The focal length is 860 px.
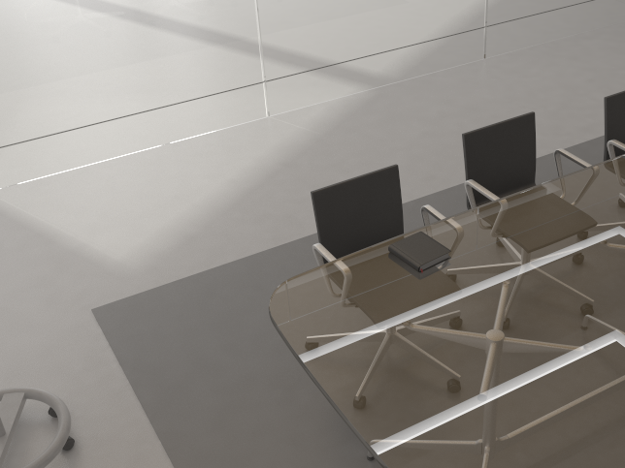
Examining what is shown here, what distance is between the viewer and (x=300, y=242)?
4.69 meters

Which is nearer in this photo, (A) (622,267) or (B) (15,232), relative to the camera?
(A) (622,267)

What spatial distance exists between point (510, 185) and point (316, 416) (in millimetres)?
1479

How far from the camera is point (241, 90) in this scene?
19.2 ft

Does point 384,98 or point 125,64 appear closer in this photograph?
point 125,64

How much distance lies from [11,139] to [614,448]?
4.12m

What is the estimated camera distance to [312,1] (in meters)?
5.80

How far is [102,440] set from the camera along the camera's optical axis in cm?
358

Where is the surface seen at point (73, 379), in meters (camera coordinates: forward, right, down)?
(3.91, -1.05, 0.64)

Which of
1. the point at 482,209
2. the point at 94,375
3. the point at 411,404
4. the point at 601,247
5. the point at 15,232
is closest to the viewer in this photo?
the point at 411,404

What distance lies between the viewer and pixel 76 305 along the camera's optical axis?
436cm

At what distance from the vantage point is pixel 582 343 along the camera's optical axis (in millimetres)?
2765

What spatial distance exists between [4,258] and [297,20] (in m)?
2.44

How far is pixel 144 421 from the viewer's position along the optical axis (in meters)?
3.65

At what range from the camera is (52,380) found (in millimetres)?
3910

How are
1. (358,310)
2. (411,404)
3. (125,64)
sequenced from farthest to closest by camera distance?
(125,64) → (358,310) → (411,404)

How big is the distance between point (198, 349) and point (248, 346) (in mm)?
231

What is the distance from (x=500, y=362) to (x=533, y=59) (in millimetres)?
4473

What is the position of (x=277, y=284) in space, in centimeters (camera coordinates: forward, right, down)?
(438, -18, 26)

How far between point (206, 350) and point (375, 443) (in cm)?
166

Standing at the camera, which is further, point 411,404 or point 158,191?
point 158,191

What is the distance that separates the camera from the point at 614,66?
21.2ft

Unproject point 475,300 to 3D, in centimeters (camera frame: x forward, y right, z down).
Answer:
(300, 57, 24)
